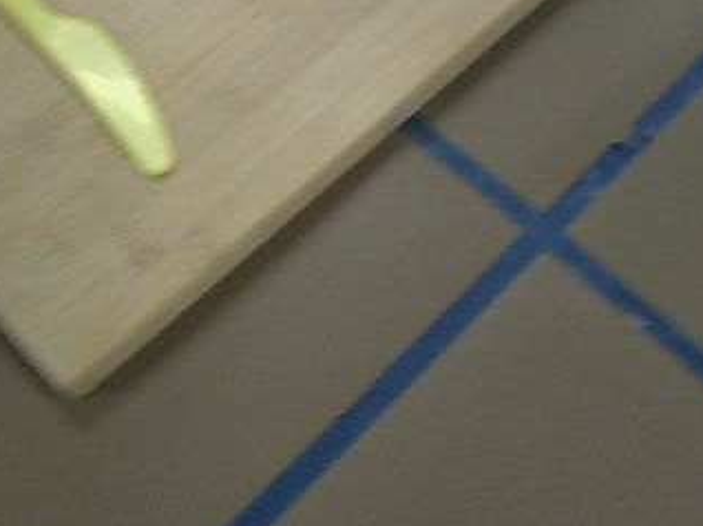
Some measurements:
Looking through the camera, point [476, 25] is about 0.405 m away.
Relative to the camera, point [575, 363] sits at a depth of 0.361 m.
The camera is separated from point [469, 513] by 0.344 m.
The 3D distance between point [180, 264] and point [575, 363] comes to 0.142 m.
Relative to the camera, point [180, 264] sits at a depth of 0.365 m.
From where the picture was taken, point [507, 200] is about 0.383 m away.
